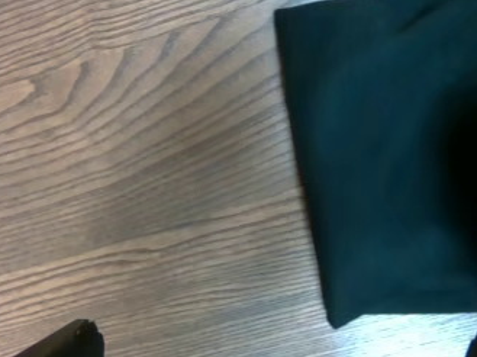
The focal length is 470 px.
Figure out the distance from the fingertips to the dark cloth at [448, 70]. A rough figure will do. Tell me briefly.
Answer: The dark cloth lies roughly 10 inches from the fingertips.
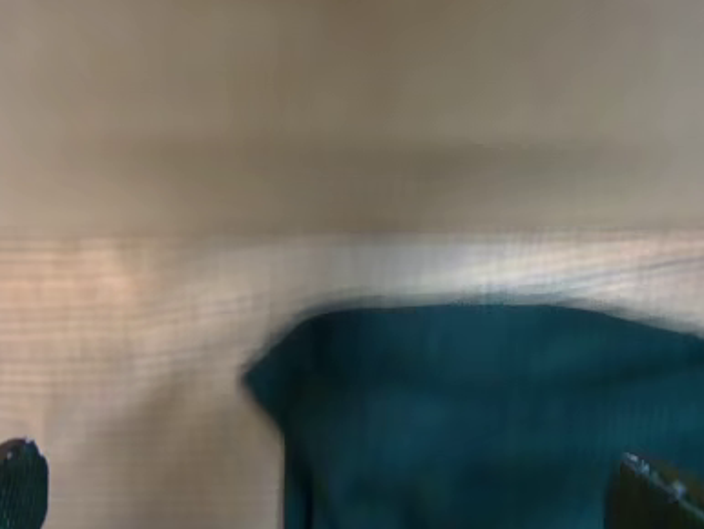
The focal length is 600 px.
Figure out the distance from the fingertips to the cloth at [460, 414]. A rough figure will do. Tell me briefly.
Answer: The cloth at [460, 414] lies roughly 5 inches from the fingertips.
